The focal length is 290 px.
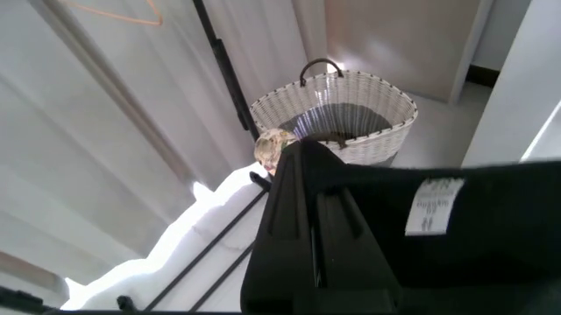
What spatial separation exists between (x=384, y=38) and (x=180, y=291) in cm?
150.0

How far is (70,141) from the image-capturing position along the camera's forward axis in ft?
2.817

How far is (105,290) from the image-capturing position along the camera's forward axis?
1.152 m

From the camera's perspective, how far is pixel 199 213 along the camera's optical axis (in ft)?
4.276

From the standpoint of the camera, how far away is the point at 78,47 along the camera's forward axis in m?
0.797

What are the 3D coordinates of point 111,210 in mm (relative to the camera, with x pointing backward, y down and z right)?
(-1027, 184, -593)

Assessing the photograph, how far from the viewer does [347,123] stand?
1154 mm

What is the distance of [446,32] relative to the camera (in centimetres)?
121.7

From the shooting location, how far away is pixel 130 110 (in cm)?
96.9

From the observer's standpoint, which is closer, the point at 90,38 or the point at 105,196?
the point at 90,38

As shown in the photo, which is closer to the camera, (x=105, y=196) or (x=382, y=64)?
(x=105, y=196)

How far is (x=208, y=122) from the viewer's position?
1177 mm

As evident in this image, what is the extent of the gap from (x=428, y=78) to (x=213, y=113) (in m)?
1.063

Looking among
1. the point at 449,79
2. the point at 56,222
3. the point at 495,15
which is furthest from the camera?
the point at 449,79

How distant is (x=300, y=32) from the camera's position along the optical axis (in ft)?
4.446

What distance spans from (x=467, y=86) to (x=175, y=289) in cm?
166.2

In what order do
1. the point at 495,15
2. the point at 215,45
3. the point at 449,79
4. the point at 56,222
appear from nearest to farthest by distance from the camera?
1. the point at 215,45
2. the point at 56,222
3. the point at 495,15
4. the point at 449,79

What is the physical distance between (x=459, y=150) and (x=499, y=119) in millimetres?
589

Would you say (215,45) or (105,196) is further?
(105,196)

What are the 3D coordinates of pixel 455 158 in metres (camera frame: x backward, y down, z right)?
(-1.204, -0.004, 0.766)

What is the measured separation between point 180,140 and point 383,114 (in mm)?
771

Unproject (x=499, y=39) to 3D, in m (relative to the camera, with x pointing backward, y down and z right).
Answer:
(-1.175, -0.504, 0.936)

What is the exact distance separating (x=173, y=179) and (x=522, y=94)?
1156mm
